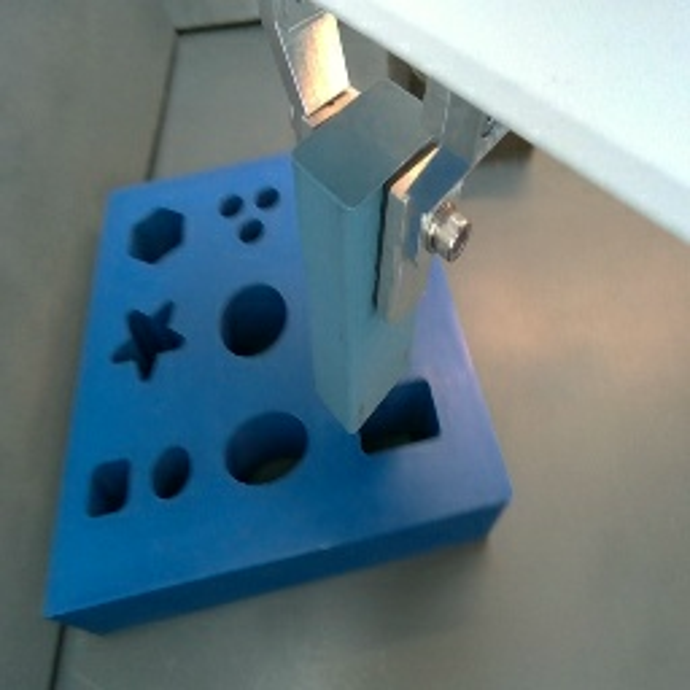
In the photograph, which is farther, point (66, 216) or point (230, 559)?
point (66, 216)

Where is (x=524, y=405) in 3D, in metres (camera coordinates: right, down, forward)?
(0.125, 0.029, 0.281)

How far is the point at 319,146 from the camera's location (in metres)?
0.130

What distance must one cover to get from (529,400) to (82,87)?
41.7cm

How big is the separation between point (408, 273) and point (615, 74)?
81 mm

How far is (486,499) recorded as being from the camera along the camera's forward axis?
20.7 cm

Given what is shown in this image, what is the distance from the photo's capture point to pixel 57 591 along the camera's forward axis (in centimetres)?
19.9

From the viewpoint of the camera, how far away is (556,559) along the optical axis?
23.9cm

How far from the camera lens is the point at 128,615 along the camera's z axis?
0.719 feet

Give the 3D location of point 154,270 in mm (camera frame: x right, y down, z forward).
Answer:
(-123, -39, 284)

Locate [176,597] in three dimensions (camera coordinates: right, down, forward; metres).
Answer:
(-0.081, 0.094, 0.211)

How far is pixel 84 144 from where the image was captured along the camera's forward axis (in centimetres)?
35.8

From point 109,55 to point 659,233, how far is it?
20.06 inches

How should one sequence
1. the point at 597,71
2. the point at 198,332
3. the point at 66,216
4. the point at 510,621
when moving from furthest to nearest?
the point at 66,216
the point at 198,332
the point at 510,621
the point at 597,71

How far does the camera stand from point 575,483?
0.257 metres

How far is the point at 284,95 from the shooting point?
450 millimetres

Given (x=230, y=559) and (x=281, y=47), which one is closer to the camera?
(x=281, y=47)

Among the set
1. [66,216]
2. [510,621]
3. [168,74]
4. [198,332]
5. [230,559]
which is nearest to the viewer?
[230,559]

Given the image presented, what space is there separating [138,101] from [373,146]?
396 mm

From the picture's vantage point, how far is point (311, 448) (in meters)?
0.224

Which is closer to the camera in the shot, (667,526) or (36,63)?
(667,526)

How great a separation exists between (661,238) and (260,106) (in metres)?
0.381

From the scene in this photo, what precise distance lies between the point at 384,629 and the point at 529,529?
96 millimetres
